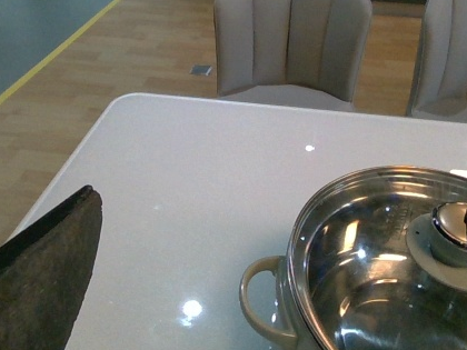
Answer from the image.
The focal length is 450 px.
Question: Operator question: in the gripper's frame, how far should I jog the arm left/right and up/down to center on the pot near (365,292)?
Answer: right by 4.4 inches and down by 11.8 inches

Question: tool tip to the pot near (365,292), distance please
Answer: 15.0 inches

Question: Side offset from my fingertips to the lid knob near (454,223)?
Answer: right by 5.6 inches

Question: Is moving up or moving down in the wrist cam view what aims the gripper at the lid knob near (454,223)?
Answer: down

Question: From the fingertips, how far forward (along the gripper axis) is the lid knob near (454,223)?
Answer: 6.1 inches

